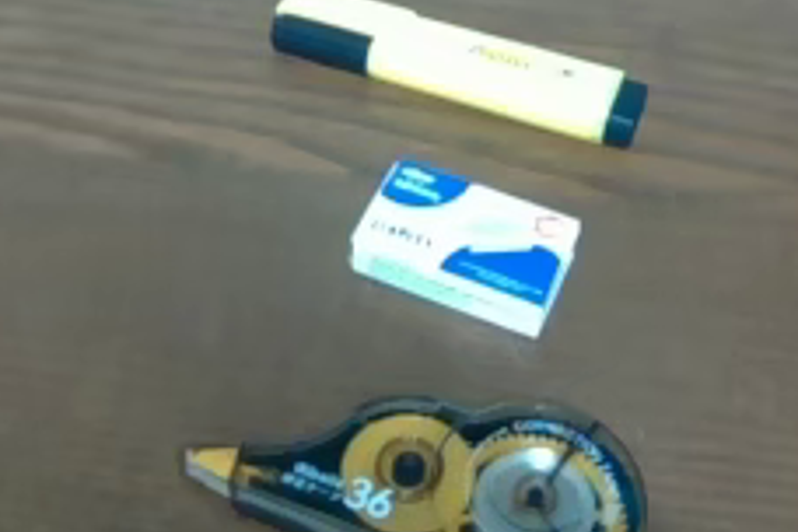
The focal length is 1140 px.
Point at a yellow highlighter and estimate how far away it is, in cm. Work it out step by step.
Pixel: (337, 29)
Endpoints: (279, 12), (639, 115)
Apparent size = √((639 − 279)² + (115 − 12)²) = 374 px
Physical size ≈ 11.4 cm
Depth = focal length × physical size / apparent size = 1140 × 11.4 / 374 = 34.7 cm
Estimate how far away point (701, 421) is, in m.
0.271
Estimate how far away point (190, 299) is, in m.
0.290
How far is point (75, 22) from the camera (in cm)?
37.2
